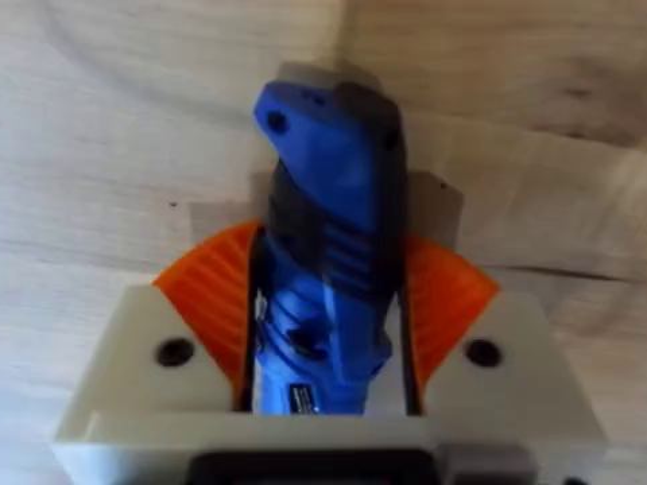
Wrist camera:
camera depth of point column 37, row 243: 8.0in.
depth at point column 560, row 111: 6.6in.
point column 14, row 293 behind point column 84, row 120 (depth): 1.9in.
